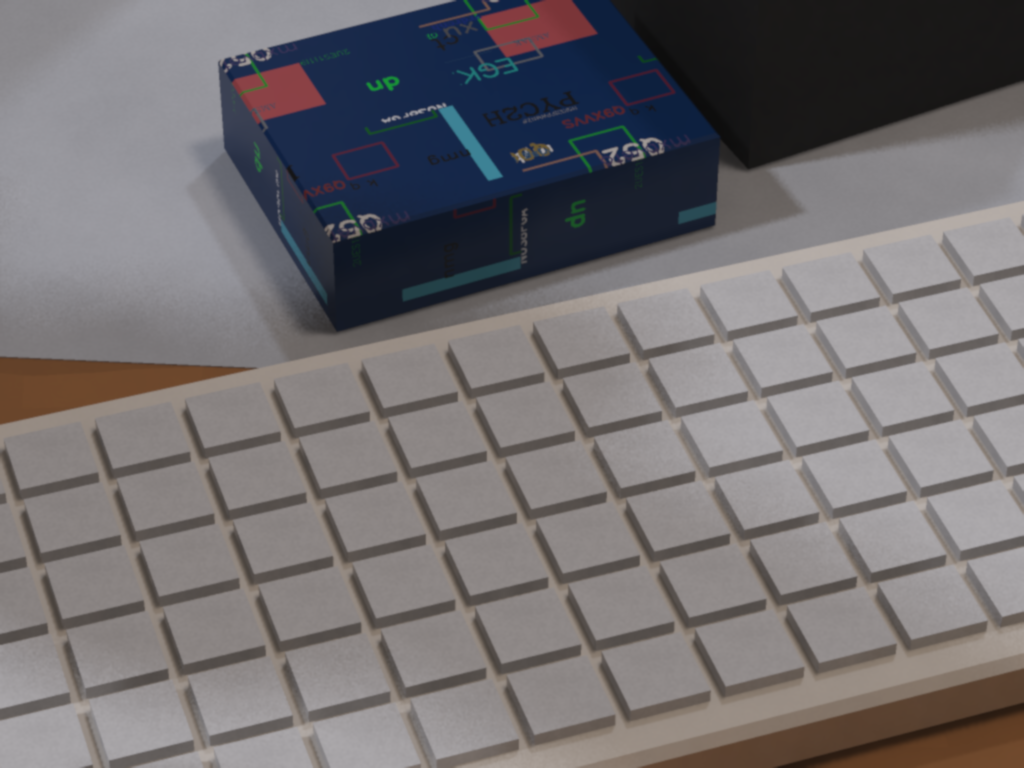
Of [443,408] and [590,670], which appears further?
[443,408]

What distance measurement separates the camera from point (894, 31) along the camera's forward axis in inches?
29.39

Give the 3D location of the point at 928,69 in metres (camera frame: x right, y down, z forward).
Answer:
(0.098, -0.074, 0.760)

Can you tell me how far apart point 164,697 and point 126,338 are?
0.125 metres

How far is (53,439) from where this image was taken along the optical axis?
0.658 m

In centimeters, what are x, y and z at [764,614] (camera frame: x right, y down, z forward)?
(4.9, 4.4, 62.2)

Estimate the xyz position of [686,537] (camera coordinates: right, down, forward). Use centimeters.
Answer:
(3.4, 3.0, 63.7)

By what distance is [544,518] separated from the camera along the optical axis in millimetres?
641

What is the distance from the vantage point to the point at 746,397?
671mm

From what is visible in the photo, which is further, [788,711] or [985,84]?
[985,84]

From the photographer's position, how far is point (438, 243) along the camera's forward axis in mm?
704

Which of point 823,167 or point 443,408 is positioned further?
point 823,167

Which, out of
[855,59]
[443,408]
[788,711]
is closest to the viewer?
[788,711]

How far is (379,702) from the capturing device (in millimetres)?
608

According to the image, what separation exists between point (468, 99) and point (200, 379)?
0.090 meters

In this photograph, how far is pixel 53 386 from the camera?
27.42 inches

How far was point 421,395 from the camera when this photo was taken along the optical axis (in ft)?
2.193

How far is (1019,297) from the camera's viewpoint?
692mm

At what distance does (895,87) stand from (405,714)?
229 millimetres

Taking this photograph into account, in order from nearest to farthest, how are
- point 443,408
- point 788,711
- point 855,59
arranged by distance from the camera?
point 788,711
point 443,408
point 855,59

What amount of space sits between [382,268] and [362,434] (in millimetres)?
55

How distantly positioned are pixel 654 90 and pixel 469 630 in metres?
0.165

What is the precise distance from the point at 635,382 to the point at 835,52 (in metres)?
0.114
